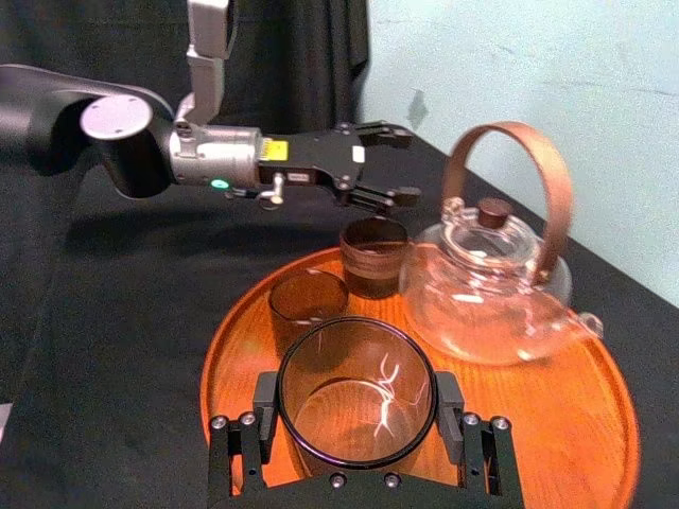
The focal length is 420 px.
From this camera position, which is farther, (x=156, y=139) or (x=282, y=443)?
(x=156, y=139)

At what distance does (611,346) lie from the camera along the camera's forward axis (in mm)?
368

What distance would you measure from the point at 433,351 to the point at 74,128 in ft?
1.28

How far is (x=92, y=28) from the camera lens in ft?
2.58

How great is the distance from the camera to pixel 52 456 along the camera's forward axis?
29.6cm

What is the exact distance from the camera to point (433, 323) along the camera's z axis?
0.34m

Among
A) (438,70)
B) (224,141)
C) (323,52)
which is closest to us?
(224,141)

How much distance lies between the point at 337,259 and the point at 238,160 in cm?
16.1

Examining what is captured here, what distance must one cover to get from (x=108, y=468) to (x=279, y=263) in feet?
0.84

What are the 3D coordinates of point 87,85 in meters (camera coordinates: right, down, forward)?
(-0.238, -0.165, 0.387)

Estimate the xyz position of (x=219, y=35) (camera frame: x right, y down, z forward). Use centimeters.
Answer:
(-8.3, -15.2, 28.0)

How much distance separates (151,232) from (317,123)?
0.62m

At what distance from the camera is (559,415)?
12.16 inches

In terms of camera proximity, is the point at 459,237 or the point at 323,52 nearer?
the point at 459,237

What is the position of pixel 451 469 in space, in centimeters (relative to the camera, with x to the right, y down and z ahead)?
(7.3, 14.0, 27.8)

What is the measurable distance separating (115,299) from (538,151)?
41.6 cm

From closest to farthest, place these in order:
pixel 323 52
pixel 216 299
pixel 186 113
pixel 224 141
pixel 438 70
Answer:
pixel 186 113, pixel 224 141, pixel 216 299, pixel 438 70, pixel 323 52

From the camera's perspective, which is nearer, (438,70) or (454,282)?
(454,282)

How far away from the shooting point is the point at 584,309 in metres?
0.41

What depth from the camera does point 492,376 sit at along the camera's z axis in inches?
13.35

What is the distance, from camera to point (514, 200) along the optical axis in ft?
1.96

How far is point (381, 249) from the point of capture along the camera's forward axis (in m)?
0.44

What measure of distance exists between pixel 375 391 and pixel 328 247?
30.8cm
